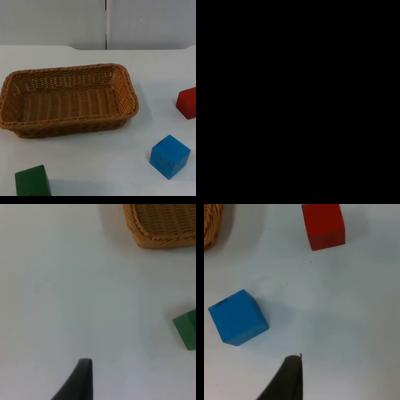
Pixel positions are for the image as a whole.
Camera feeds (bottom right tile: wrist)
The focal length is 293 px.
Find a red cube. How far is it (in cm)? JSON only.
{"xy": [323, 222], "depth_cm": 37.4}
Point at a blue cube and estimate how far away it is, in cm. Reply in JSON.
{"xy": [238, 317], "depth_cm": 35.1}
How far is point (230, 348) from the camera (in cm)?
39.2
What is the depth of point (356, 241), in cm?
41.6
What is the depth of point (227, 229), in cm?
44.3
